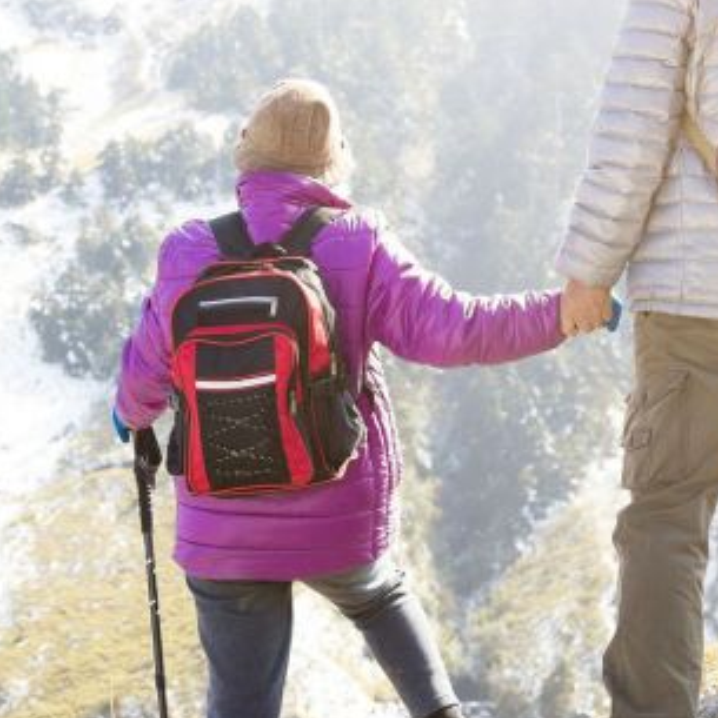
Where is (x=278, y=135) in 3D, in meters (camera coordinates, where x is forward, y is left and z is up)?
(4.81, 0.28, 0.78)

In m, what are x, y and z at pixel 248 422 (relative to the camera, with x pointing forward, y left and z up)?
(4.53, 0.36, -0.20)

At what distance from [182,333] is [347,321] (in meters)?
0.56

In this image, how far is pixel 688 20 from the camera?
4591mm

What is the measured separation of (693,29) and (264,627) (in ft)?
8.27

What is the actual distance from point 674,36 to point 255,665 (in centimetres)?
259

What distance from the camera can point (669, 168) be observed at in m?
4.71

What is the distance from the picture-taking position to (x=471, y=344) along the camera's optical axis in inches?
187

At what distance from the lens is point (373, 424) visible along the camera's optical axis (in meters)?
4.86

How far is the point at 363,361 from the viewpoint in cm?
485

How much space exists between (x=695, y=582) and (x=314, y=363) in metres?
1.50

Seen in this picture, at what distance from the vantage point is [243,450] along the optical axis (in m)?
4.55

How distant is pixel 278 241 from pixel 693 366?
1.47 meters

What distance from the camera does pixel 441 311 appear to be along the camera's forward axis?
470 centimetres

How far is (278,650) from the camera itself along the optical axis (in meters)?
4.95

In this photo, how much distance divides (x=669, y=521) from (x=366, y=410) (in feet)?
3.63

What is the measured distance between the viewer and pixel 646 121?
4.58 meters

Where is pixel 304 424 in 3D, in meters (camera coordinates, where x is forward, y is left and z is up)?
(4.50, 0.17, -0.21)
